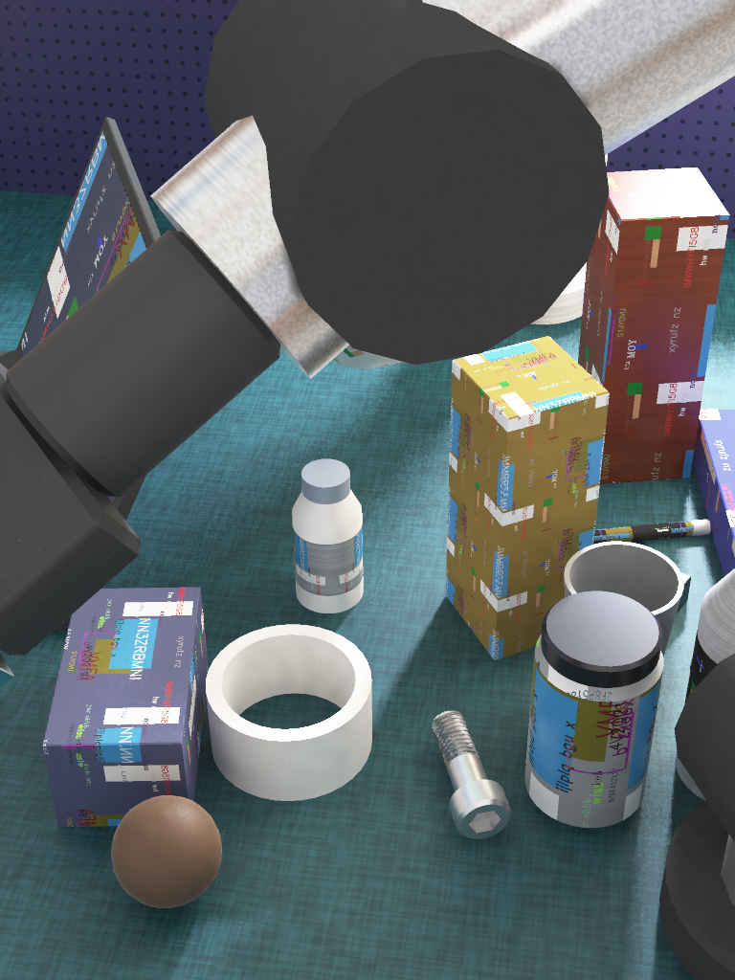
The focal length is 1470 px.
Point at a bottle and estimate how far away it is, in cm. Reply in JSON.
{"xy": [327, 539], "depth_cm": 91.4}
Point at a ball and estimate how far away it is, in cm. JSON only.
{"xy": [167, 852], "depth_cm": 73.4}
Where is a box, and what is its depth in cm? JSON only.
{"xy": [653, 317], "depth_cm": 97.8}
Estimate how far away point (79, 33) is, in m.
1.344
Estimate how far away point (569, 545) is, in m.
0.883
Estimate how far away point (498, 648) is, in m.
0.908
